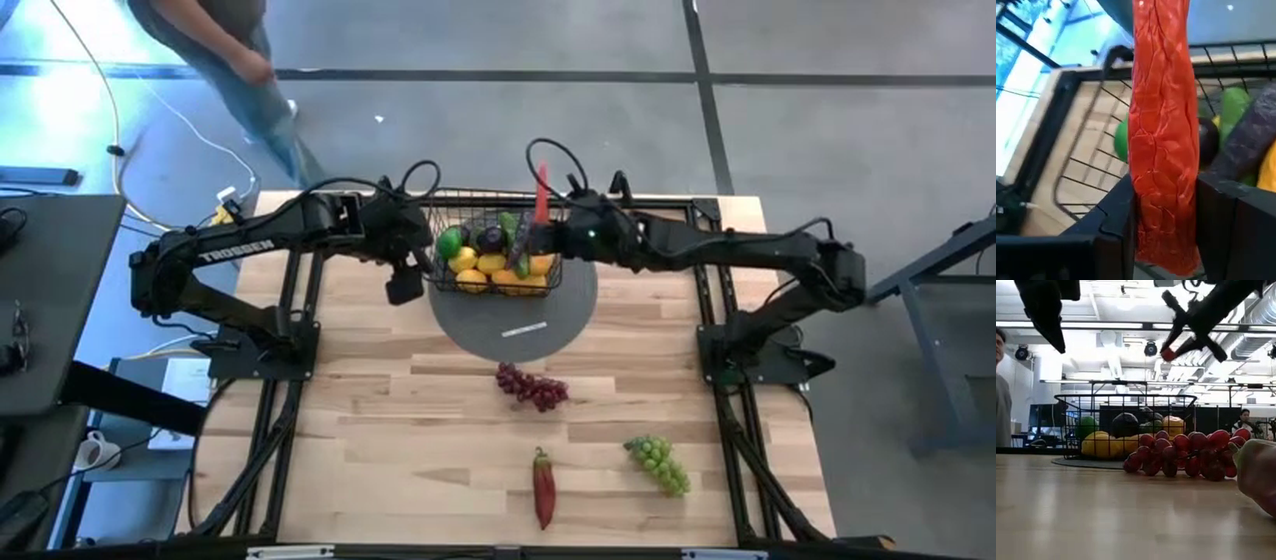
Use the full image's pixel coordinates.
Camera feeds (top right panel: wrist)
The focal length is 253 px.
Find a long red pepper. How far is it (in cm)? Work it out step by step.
Position in the image: (1162, 132)
Opposite edges: (1128, 138), (1199, 137)
Apparent span = sqrt((1199 - 1128)^2 + (138 - 137)^2) = 71 px
Actual span: about 2.4 cm
Depth = focal length * actual span / apparent span = 253 * 2.4 / 71 = 8.6 cm
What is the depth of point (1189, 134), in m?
0.083
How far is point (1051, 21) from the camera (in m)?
3.204
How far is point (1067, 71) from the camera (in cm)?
64.4
